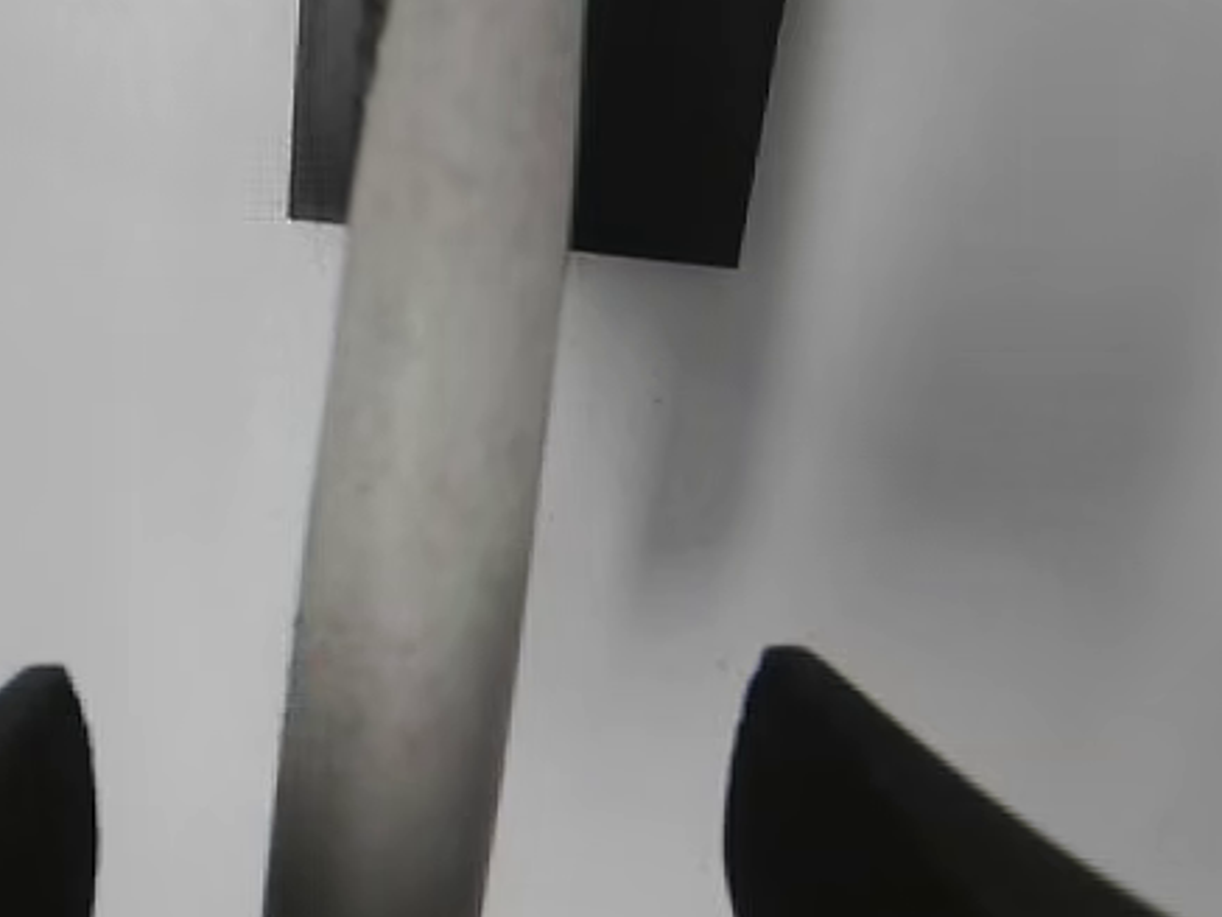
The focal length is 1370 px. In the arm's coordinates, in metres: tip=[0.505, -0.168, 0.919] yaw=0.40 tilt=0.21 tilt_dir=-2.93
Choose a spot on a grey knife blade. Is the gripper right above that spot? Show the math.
Grey knife blade: pixel (423, 568)
Where the gripper would land: (414, 773)
Offset right in the image: about 0.002 m
Offset up in the image: about 0.023 m
Image right, in the arm's axes = (cos(yaw), sin(yaw)) = (cos(0.40), sin(0.40)) = (0.921, 0.389)
Image up, in the arm's axes = (-sin(yaw), cos(yaw)) = (-0.389, 0.921)
Move = offset right * image right + offset up * image up = 0.002 * (0.921, 0.389) + 0.023 * (-0.389, 0.921) = (-0.007, 0.022) m
Target = tip + move = (0.505, -0.168) + (-0.007, 0.022) = (0.498, -0.146) m
Distance to move = sqrt((-0.007)^2 + 0.022^2) = 0.023 m
Lined up (within 0.02 m)? 0.023 >= 0.02, so no
